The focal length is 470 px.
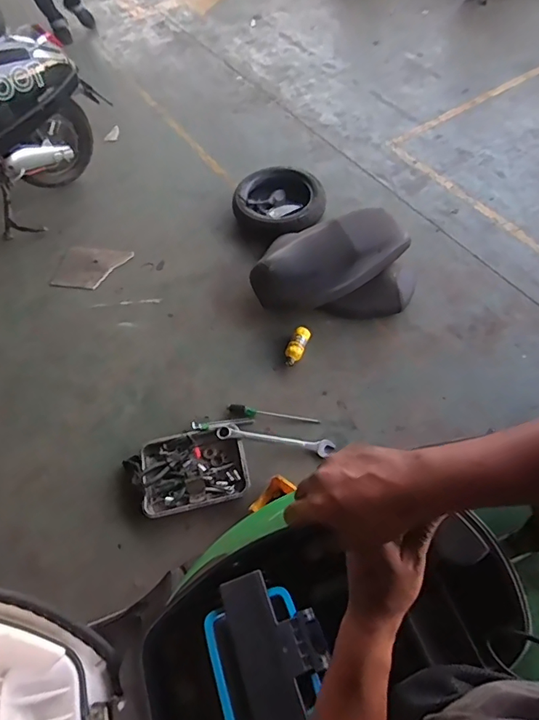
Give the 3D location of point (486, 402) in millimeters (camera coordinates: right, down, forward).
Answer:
(743, 146, 1620)

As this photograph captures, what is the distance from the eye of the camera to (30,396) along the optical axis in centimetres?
190.0

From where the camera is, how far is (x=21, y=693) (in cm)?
67.9

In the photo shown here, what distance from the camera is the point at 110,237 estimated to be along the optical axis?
216.0cm

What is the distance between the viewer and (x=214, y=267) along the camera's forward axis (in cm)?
203.2

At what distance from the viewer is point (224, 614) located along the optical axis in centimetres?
70.7

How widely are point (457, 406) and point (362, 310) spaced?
0.52 metres

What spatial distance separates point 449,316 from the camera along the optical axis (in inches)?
72.93

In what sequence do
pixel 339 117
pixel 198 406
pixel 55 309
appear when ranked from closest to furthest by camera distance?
pixel 198 406
pixel 55 309
pixel 339 117

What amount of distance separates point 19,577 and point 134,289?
3.766 feet

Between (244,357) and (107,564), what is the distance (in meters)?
0.81

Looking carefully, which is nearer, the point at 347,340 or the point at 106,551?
the point at 106,551

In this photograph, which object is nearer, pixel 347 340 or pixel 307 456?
pixel 307 456

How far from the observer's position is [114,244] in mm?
2145

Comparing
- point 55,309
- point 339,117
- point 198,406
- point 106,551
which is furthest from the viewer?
point 339,117

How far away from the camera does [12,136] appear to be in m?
2.03

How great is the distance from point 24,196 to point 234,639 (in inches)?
87.13

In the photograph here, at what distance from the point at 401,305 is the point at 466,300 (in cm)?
27.7

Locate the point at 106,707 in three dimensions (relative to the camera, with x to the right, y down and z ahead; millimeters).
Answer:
(-249, 530, 722)

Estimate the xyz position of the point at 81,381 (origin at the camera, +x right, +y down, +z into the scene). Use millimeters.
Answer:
(-767, 87, 1930)

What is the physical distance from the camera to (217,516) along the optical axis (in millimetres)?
1499

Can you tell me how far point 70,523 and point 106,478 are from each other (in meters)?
0.16

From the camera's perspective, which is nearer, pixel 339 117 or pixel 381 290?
pixel 381 290
